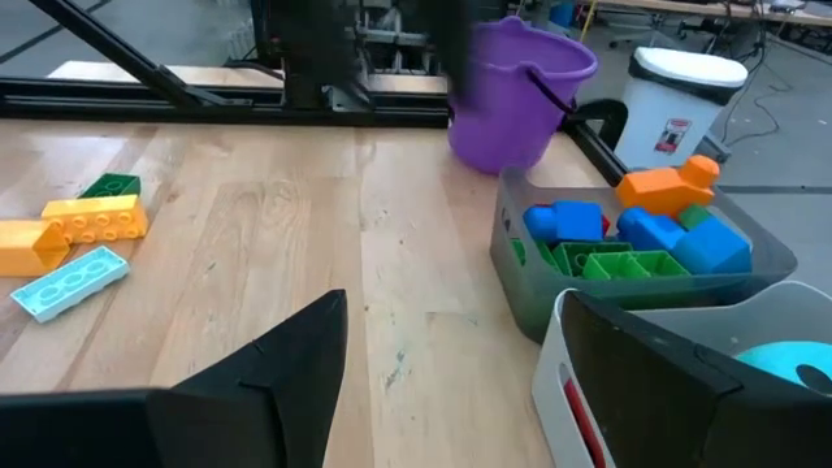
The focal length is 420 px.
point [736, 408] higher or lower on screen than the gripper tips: lower
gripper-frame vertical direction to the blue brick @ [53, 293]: down
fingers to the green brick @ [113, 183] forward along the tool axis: 28.0 centimetres
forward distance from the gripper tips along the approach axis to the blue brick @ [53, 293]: 16.8 centimetres
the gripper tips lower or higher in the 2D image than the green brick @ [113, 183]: lower
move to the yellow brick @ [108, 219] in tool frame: left by 26.0 centimetres, down by 5.0 centimetres and forward by 22.4 centimetres
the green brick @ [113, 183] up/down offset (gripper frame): down by 3.4 centimetres
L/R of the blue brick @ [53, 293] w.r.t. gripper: left
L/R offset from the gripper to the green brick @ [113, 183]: left by 29.0 centimetres
